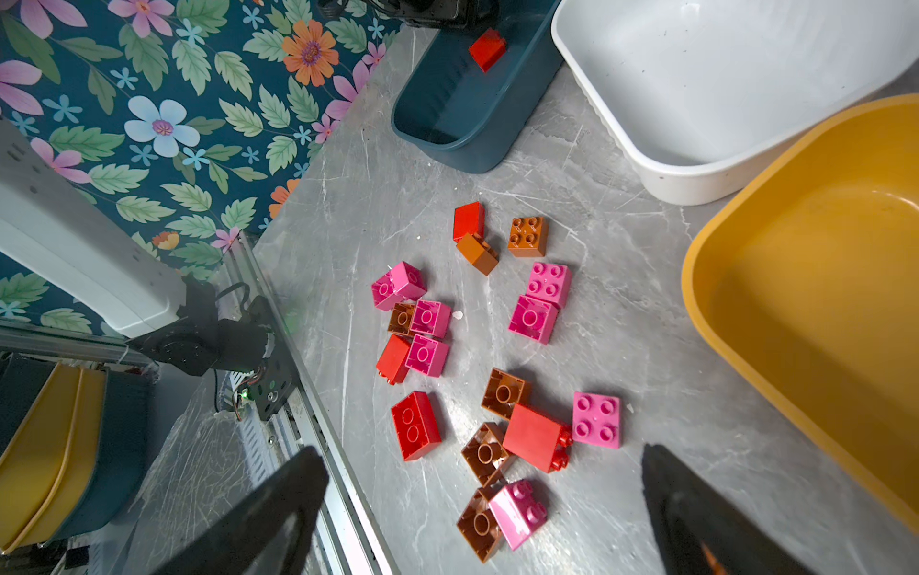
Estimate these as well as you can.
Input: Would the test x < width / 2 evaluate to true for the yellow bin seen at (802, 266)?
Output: No
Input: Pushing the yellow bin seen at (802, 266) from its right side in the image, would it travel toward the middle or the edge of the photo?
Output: The middle
